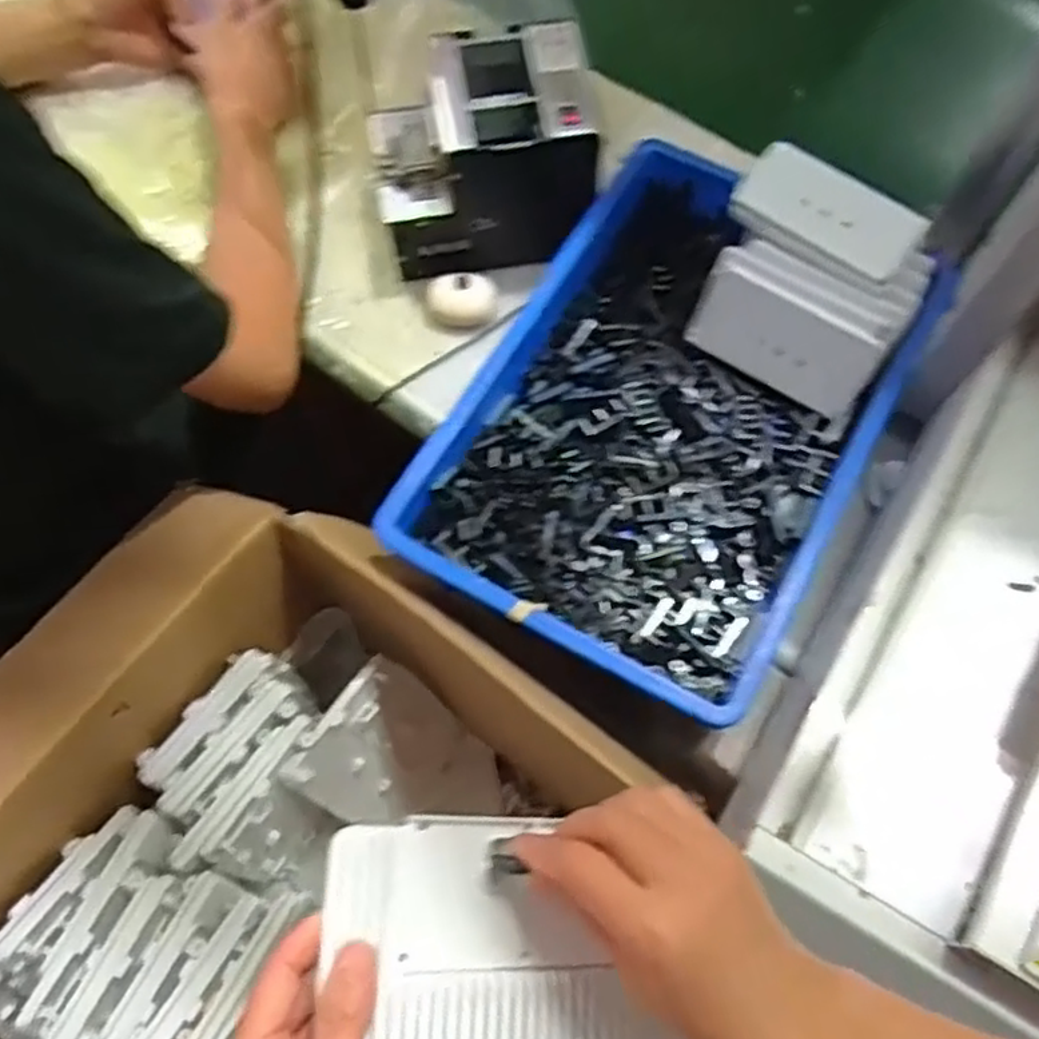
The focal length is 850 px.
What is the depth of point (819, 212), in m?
0.662
